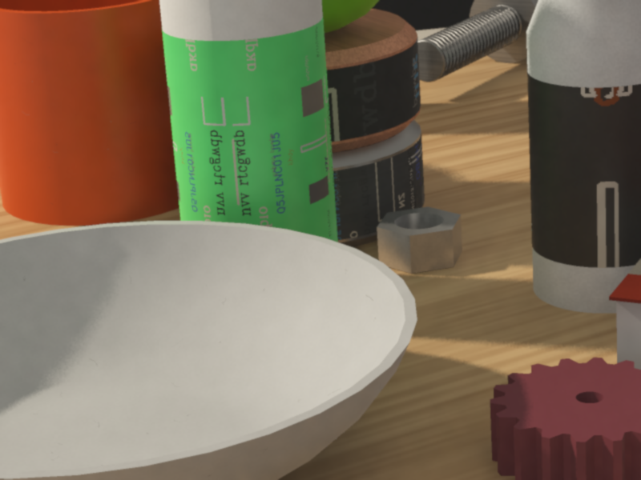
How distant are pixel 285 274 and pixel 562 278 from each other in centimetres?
9.0

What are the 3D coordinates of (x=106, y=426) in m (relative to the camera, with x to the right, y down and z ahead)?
(-0.058, 0.051, 0.472)

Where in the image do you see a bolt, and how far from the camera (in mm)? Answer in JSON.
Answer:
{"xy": [477, 38], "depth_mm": 789}

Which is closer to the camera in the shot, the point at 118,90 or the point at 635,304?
the point at 635,304

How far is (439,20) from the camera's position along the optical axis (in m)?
1.098

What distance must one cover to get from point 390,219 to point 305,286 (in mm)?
94

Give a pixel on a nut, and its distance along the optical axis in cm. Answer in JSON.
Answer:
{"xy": [420, 240], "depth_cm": 57.3}

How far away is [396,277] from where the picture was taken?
47.0cm

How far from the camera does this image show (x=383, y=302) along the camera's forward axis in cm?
46.8

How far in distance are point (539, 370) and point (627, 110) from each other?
9.6 centimetres

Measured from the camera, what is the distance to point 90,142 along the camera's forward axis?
63.4cm

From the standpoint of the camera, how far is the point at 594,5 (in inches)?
19.94

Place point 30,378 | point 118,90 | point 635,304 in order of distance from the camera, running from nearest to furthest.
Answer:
point 635,304
point 30,378
point 118,90

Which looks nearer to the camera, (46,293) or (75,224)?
(46,293)

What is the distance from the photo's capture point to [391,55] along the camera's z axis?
1.935ft

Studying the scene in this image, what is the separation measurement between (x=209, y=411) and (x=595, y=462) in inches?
4.38

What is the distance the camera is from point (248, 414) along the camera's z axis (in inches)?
18.61

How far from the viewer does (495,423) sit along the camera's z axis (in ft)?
1.450

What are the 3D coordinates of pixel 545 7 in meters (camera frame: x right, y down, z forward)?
(0.067, -0.069, 0.517)
